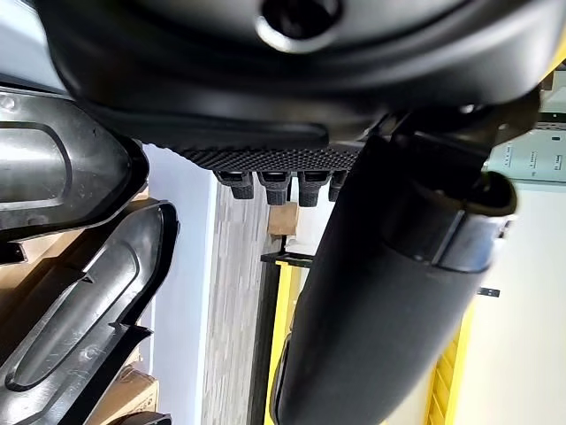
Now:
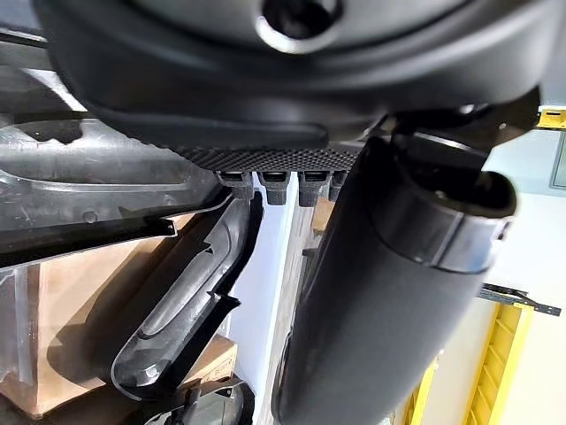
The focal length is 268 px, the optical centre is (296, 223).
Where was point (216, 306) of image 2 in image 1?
[122, 339]
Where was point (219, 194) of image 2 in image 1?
[109, 208]
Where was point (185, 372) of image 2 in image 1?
[80, 422]
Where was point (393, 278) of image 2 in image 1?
on the gripper
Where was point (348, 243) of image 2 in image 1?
on the gripper
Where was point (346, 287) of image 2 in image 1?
on the gripper
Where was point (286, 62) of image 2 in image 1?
on the gripper
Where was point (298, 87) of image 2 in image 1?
on the gripper
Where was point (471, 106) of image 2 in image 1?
on the gripper
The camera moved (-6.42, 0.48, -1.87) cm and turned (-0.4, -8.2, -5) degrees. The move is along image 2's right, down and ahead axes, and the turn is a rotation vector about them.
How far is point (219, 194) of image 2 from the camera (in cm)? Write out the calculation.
Same point in image 1: (109, 208)
Lens distortion: small
With the camera's turn undone = (109, 208) rotated by (0.4, 8.2, 5) degrees = (163, 194)
Shift in x = 163 - 219 = -56 px
Pixels from centre = 163 - 296 = -133 px
Depth = (focal length · move right - pixels from centre · move ahead) / shift = (268 · (-6.42) - (-133) · (-1.87)) / (-56) = (-1720.56 - 248.71) / (-56) = -1969.27 / (-56) = 35.2 cm
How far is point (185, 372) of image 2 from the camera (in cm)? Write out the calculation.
Same point in image 1: (80, 422)
Lens distortion: small
With the camera's turn undone = (80, 422) rotated by (0.4, 8.2, 5) degrees = (124, 384)
Shift in x = 124 - 185 = -61 px
Pixels from centre = 124 - 296 = -172 px
Depth = (focal length · move right - pixels from centre · move ahead) / shift = (268 · (-6.42) - (-172) · (-1.87)) / (-61) = (-1720.56 - 321.64) / (-61) = -2042.2 / (-61) = 33.5 cm
